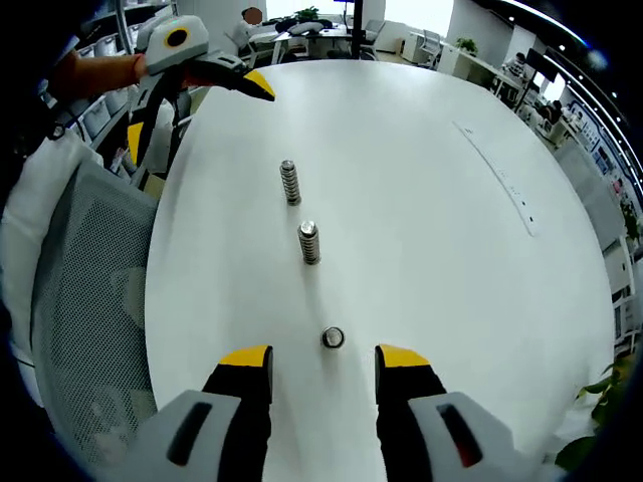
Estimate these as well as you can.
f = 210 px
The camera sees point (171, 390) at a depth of 0.141 metres.
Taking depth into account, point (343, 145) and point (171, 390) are 0.381 metres apart.
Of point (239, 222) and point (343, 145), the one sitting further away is point (343, 145).
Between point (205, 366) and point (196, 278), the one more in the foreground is point (205, 366).
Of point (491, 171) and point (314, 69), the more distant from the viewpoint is point (314, 69).
